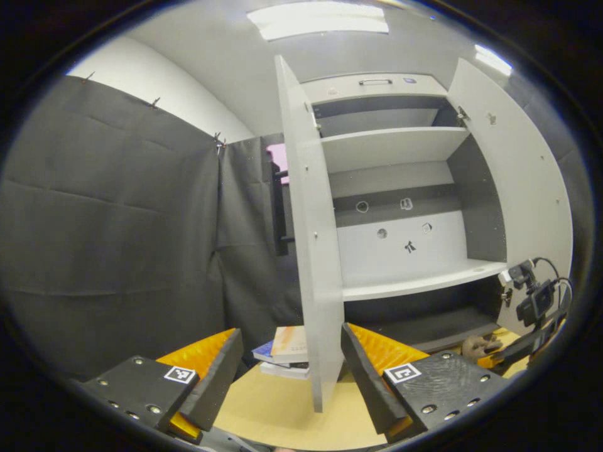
### How much distance separates the camera from the shoe cabinet at pixel (418, 188)?
I'd estimate 66.7 cm.

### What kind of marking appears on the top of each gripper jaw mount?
A square black-and-white marker.

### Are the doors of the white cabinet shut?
No, they are open.

### Which is closer to the camera if you compare point (245, 105) and point (213, 224)?
Point (213, 224) is closer.

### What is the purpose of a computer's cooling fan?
It moves air through the computer to carry heat away from its components.

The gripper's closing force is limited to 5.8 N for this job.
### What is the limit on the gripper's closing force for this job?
5.8 N.

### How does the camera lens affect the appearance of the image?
Fisheye distortion with dark, rounded edges.

